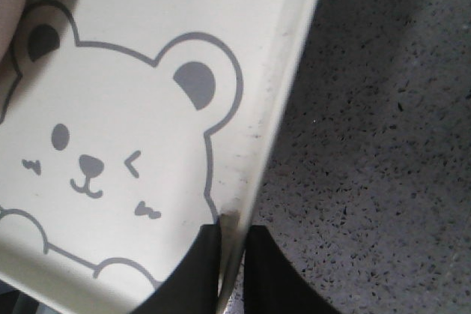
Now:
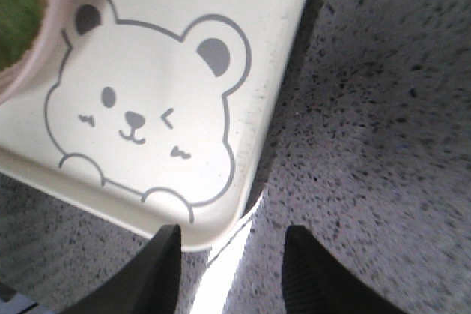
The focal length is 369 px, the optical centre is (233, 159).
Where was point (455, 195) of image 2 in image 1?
[436, 186]
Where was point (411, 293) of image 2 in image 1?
[405, 273]
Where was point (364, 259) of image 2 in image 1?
[365, 243]
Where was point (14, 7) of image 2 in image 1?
hidden
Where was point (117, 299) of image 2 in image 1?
on the gripper
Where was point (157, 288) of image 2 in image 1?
on the gripper
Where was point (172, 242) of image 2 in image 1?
on the gripper
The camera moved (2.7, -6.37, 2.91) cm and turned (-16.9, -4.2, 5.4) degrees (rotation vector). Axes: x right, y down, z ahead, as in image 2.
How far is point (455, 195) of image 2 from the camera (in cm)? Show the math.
Same point in image 1: (436, 186)
Lens distortion: small
Without the rotation = (436, 186) rotated by (16.9, 4.2, -5.4) degrees = (476, 52)
Parallax in y = 52 - 195 = -143 px
Pixels from centre = 52 - 159 = -107 px
Depth = (focal length * move down - pixels from centre * move ahead) / parallax = (369 * (-6.37) - (-107) * 2.91) / (-143) = (-2350.53 - (-311.37)) / (-143) = -2039.16 / (-143) = 14.3 cm
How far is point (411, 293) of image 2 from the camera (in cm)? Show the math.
Same point in image 1: (405, 273)
Lens distortion: small
Without the rotation = (405, 273) rotated by (16.9, 4.2, -5.4) degrees = (437, 145)
Parallax in y = 145 - 293 = -148 px
Pixels from centre = 145 - 159 = -14 px
Depth = (focal length * move down - pixels from centre * move ahead) / parallax = (369 * (-6.37) - (-14) * 2.91) / (-148) = (-2350.53 - (-40.74)) / (-148) = -2309.79 / (-148) = 15.6 cm
